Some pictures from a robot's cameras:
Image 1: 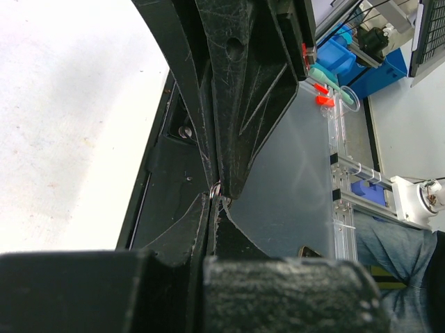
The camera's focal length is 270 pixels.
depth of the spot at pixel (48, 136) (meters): 0.465
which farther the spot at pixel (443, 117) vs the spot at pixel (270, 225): spot at pixel (443, 117)
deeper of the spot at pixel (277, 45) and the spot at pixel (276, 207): spot at pixel (276, 207)
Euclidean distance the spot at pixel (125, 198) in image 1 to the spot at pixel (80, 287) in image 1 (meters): 0.487
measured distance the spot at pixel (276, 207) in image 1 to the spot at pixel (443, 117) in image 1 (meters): 2.206
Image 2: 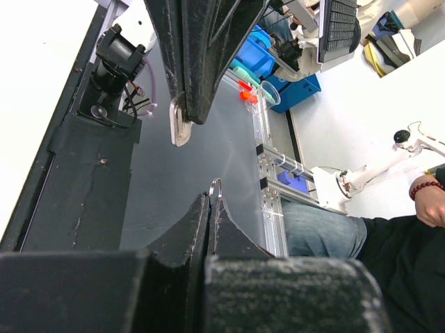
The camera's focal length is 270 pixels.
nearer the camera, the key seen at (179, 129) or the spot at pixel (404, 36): key seen at (179, 129)
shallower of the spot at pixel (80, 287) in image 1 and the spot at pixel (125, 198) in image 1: spot at pixel (80, 287) in image 1
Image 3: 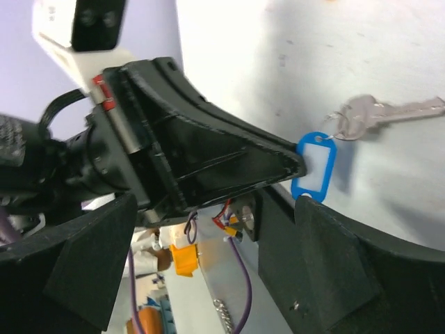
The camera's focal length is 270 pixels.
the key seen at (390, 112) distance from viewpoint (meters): 0.133
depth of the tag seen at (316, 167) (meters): 0.165
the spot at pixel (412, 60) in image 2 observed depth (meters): 2.158
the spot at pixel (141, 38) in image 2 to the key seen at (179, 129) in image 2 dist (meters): 0.399
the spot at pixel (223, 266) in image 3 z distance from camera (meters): 0.567
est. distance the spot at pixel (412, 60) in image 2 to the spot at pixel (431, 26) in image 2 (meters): 0.543
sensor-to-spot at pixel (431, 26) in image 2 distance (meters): 2.379
